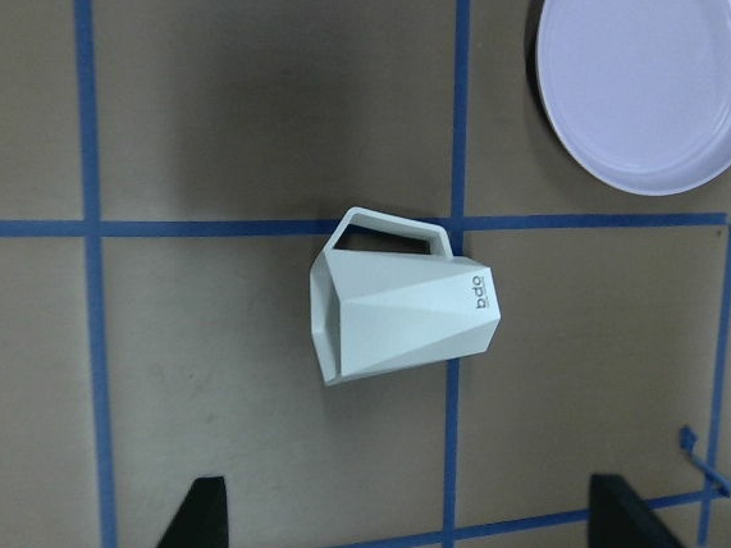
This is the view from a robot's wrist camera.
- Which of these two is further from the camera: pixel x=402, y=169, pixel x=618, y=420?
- Pixel x=618, y=420.
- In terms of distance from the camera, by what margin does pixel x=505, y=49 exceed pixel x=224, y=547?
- About 263 mm.
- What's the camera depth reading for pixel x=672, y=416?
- About 504 mm.
